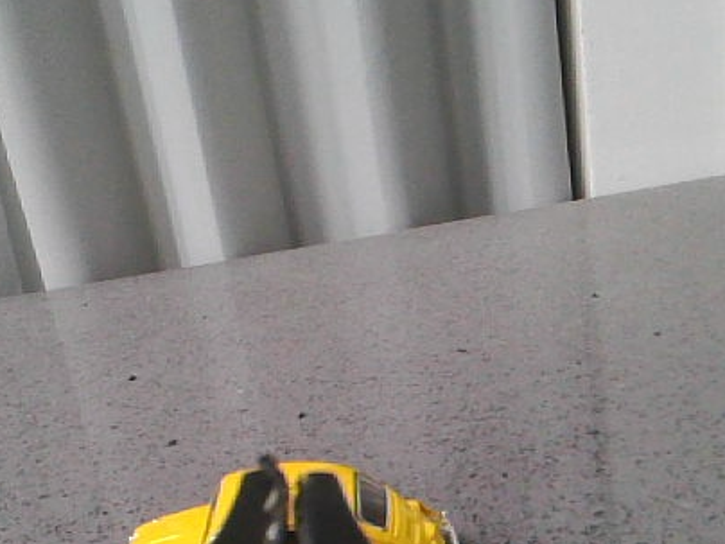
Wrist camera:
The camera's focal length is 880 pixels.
Report the depth value at pixel column 573, row 78. Measure in mm. No need to be exact. Say it as you would aloud.
Answer: Six hundred thirty-seven millimetres
What's the distance to pixel column 87, row 4 from the camera position in mm? No need to be exact. Say it as you would aloud.
Answer: Six hundred forty millimetres
How far does the camera sit from pixel column 605, row 79 in mm? No need to be exact. Say it as you would aloud.
Answer: Six hundred twenty-nine millimetres
depth check: pixel column 514, row 101 beyond pixel column 677, row 421?
Answer: Yes
If I'm looking through this camera, how far away is pixel column 144, row 33 in mm? No need to be exact. Say it as you would aloud.
Answer: Six hundred twenty millimetres
Work out how far pixel column 652, row 329 is from the camera's viewpoint. Measure in mm. No need to be exact. Say it as you would aloud.
Answer: Four hundred twenty-five millimetres
